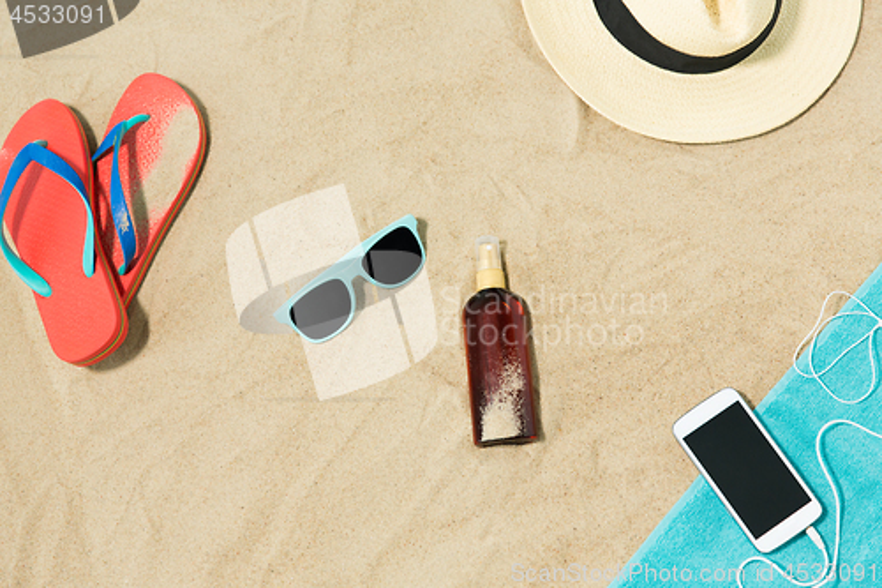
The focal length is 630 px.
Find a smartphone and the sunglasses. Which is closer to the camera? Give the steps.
Smartphone: pixel (747, 470), depth ≈ 49.8 cm
Sunglasses: pixel (337, 281), depth ≈ 55.1 cm
Compare the depths: 49.8 < 55.1
Answer: smartphone
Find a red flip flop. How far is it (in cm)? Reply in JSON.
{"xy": [145, 173], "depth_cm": 59.8}
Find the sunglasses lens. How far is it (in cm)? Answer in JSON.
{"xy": [394, 258], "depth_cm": 54.8}
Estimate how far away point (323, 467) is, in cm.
54.2
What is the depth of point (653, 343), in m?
0.538
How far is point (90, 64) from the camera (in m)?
0.625
